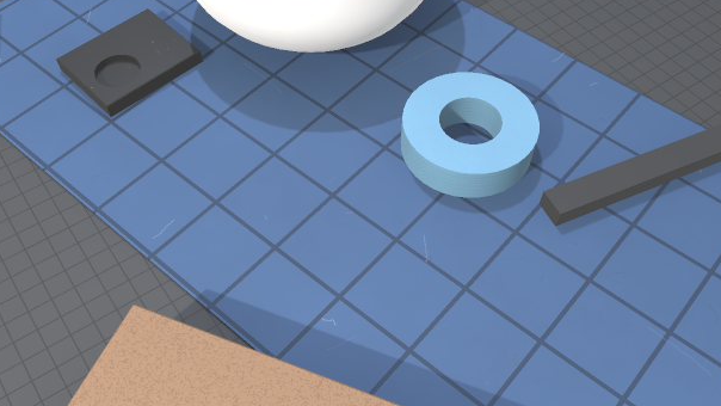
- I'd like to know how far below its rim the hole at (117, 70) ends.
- roughly 4 millimetres
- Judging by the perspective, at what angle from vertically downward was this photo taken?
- roughly 36°
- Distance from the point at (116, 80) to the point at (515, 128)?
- roughly 220 millimetres
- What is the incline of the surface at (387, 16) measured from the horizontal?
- roughly 76°
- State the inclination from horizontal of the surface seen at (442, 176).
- roughly 90°
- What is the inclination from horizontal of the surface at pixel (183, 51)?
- roughly 1°
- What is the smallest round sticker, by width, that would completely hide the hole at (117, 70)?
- roughly 26 millimetres
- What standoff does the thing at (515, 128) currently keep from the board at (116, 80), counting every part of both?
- roughly 125 millimetres
